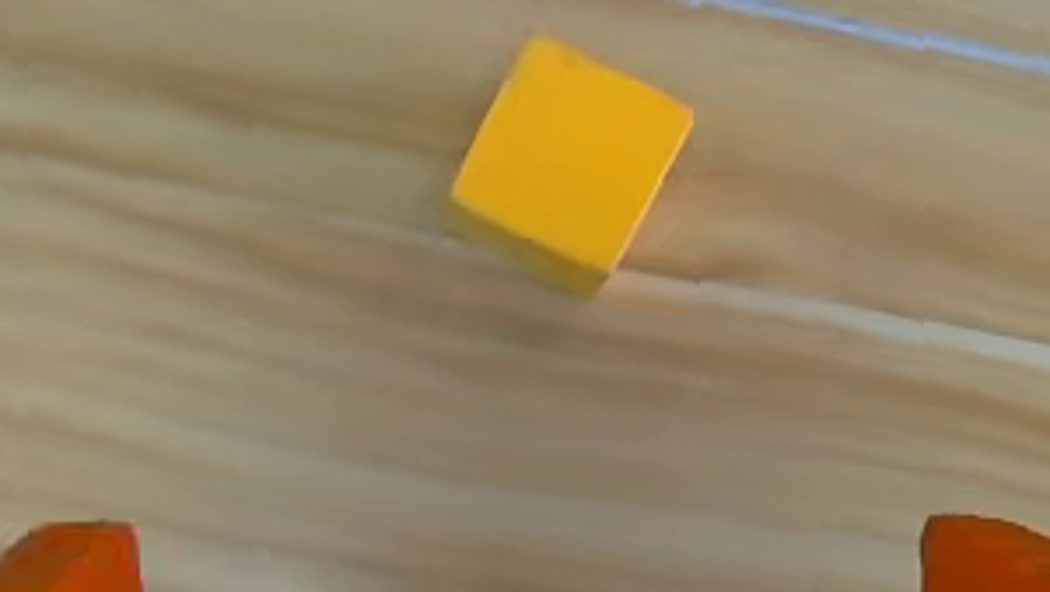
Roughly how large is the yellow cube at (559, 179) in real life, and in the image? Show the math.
Physical size ~ 4.2 cm
Opposite edges: (523, 252), (613, 70)
Size in the image = sqrt((613 - 523)**2 + (252 - 70)**2) = 203 px
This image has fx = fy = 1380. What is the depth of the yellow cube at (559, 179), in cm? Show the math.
Depth = focal length * physical size / size in the image = 1380 * 4.2 / 203 = 28.6 cm
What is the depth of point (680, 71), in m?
0.323
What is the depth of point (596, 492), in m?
0.324
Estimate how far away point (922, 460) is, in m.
0.324
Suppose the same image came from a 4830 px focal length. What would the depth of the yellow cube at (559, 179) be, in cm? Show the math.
Depth = focal length * physical size / size in the image = 4830 * 4.2 / 203 = 99.9 cm
